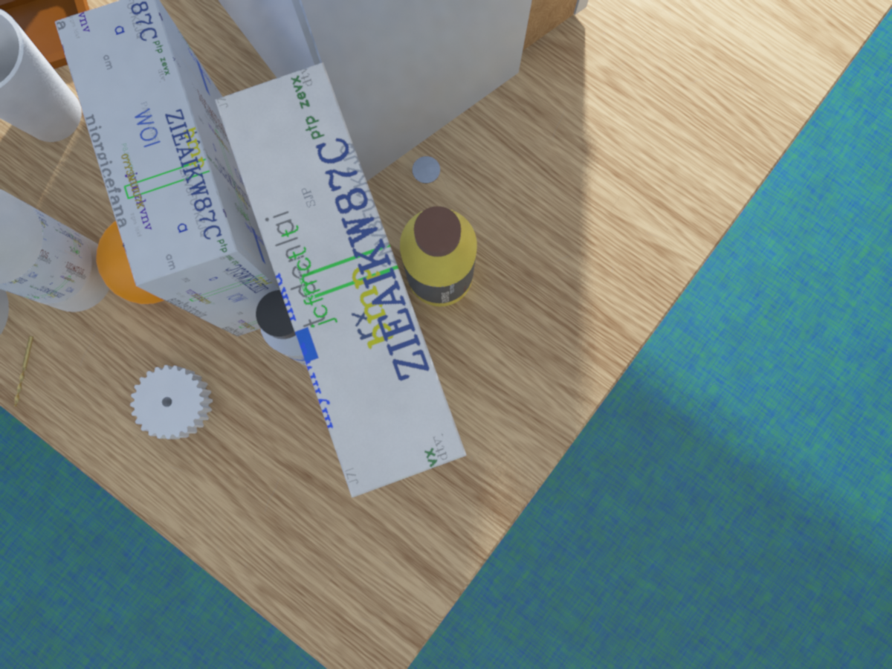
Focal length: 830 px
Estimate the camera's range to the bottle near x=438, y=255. roughly 52.9 cm
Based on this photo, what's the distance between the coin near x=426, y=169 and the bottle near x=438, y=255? roughly 16.4 cm
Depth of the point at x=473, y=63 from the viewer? roughly 60.2 cm
